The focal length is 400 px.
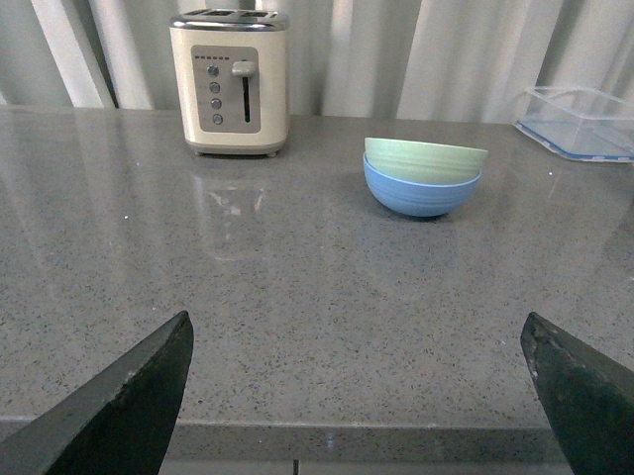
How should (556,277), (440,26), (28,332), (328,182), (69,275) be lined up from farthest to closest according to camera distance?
(440,26) > (328,182) > (556,277) > (69,275) > (28,332)

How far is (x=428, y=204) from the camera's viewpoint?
1.372 feet

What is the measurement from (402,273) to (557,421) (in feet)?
0.914

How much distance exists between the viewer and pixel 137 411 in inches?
2.90

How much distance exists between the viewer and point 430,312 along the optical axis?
0.321 meters

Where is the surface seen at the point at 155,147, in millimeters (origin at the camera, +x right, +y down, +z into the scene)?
(-253, -149, 616)

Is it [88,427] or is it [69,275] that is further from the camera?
[69,275]

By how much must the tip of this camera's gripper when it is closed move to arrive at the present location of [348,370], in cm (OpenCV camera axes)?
(1.2, 6.5, 16.7)

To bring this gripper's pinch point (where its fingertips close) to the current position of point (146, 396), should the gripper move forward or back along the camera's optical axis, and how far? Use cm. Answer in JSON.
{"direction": "back", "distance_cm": 2.5}

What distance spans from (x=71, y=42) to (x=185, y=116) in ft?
1.220

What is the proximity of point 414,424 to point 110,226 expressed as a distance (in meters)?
0.355

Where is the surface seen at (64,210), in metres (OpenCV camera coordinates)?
(-0.284, -0.037, 0.443)

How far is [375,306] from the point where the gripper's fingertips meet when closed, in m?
0.228

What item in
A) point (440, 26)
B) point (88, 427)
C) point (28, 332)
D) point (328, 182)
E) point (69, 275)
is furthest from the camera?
point (440, 26)

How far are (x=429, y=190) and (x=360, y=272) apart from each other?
0.118 meters

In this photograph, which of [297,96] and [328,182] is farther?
[297,96]

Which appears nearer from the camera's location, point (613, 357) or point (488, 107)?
point (613, 357)

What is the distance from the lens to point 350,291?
33.9 centimetres

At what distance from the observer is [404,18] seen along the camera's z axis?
721mm

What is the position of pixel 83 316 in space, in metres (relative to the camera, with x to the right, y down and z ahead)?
(-0.180, 0.056, 0.302)

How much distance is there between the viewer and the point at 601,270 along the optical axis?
1.258 ft

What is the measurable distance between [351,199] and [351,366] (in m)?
0.258

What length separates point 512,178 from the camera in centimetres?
57.4

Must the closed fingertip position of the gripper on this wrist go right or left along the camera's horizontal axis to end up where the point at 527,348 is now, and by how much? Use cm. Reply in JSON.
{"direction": "right", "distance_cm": 4.4}

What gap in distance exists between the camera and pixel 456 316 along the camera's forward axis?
1.044 feet

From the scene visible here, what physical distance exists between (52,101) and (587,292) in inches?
38.18

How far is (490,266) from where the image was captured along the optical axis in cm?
38.1
